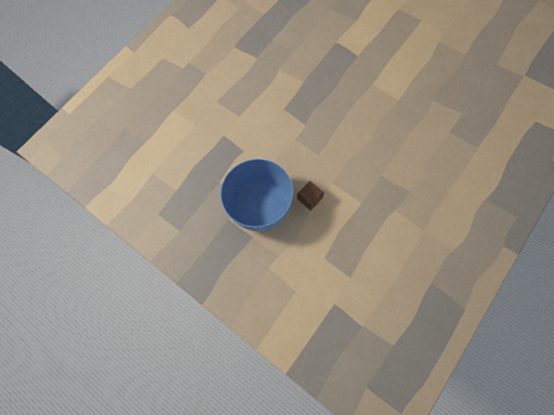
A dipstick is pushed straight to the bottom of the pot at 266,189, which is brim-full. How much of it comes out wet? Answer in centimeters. 6 centimetres
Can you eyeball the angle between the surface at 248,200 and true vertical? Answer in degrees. 90°
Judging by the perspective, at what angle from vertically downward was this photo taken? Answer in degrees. 18°
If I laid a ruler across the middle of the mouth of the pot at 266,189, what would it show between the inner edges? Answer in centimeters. 11 centimetres
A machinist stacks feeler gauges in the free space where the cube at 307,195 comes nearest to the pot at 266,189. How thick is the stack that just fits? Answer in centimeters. 1 centimetre
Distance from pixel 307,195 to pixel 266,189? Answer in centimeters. 8 centimetres
